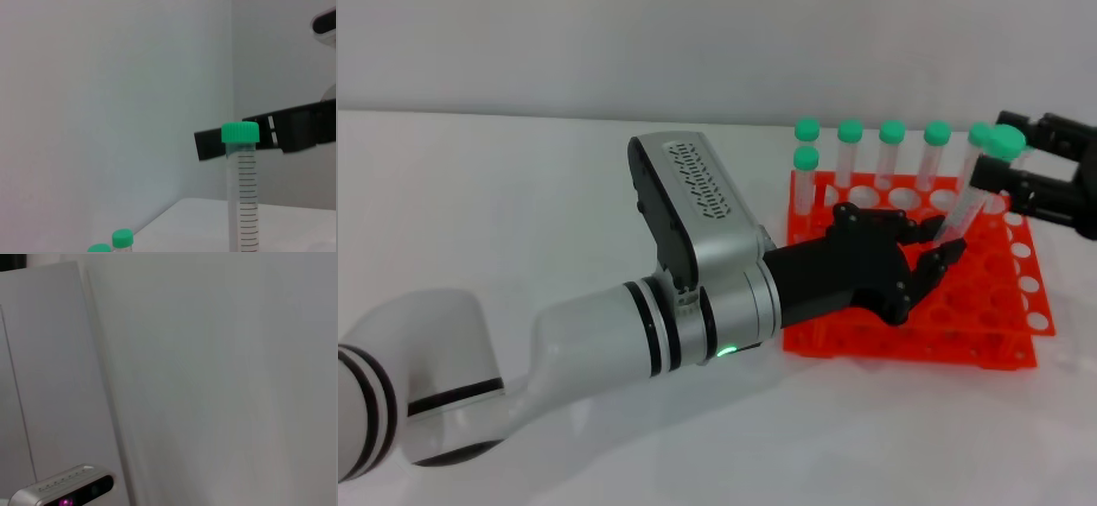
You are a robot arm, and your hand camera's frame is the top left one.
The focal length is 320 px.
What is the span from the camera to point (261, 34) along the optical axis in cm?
92.1

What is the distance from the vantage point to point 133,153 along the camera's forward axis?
0.572m

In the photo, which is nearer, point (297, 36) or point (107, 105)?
point (107, 105)

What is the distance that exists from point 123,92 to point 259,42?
543 mm

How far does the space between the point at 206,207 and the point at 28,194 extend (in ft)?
1.313

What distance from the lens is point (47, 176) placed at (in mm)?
420

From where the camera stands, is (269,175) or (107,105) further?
(269,175)

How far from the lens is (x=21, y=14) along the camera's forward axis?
0.384 m

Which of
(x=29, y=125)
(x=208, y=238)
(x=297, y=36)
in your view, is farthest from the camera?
(x=297, y=36)

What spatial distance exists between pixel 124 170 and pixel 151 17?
0.962 ft

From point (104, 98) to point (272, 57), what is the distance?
0.591 meters

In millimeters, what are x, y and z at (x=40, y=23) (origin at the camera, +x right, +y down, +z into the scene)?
(-156, -131, 406)

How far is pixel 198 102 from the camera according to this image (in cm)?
78.5

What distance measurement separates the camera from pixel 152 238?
559 mm

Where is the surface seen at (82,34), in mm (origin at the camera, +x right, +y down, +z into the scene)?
(-118, -135, 465)

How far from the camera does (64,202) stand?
44.4cm

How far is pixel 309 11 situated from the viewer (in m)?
0.860

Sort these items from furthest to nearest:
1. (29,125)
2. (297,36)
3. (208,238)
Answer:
(297,36)
(208,238)
(29,125)

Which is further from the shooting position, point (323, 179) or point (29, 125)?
point (323, 179)

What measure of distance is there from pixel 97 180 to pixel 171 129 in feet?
0.770

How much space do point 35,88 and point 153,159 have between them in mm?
285

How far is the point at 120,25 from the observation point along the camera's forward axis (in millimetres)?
536

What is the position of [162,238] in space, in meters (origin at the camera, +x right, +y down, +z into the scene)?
(-0.003, 0.192, 0.555)
